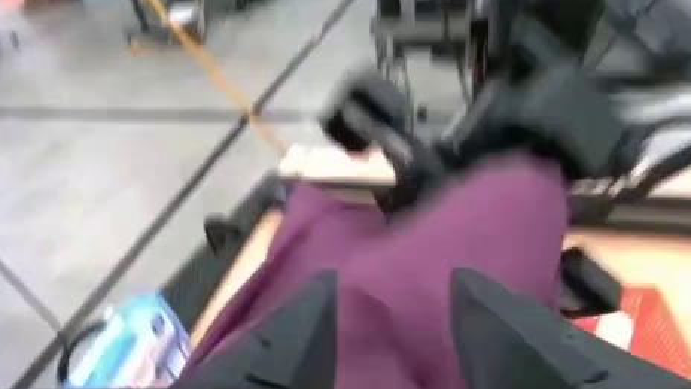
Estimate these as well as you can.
measured depth of the orange bin at (636, 328): 0.519 m.
depth to the blue box at (124, 343): 0.481 m.
point (2, 11) or point (666, 207) nearer camera: Point (666, 207).
point (510, 319) z-depth: 0.076 m.
